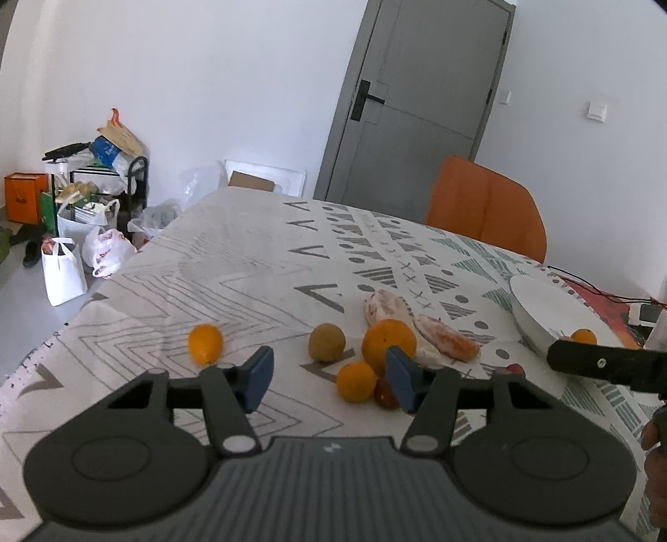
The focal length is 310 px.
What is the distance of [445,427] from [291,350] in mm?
157

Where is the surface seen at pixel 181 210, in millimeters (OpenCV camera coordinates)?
(-803, -326, 1498)

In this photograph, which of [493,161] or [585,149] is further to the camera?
[493,161]

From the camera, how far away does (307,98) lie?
1.480 m

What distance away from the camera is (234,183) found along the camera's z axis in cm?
161.4

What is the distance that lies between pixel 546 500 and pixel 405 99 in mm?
1827

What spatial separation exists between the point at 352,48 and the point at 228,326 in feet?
5.538

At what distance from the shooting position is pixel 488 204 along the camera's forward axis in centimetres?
87.4

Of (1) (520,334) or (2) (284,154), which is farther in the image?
(2) (284,154)

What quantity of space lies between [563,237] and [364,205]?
1119mm

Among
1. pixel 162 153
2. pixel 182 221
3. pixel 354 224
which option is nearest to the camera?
pixel 182 221

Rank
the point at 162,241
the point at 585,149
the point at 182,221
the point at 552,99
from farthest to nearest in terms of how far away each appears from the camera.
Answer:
1. the point at 552,99
2. the point at 585,149
3. the point at 182,221
4. the point at 162,241

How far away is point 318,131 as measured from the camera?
62.19 inches

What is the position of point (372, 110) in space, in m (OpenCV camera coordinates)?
(0.213, -0.876, 1.540)

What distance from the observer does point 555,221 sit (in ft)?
3.517

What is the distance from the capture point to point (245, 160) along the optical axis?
63.27 inches

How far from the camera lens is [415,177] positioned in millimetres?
1750

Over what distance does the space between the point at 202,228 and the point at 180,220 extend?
42 mm

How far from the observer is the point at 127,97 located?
129.9cm

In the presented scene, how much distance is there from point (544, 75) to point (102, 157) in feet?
7.617

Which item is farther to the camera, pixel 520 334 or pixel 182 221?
pixel 182 221

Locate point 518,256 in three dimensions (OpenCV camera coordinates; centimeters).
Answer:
(41.1, -3.4, 60.9)

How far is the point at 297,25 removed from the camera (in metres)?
1.267
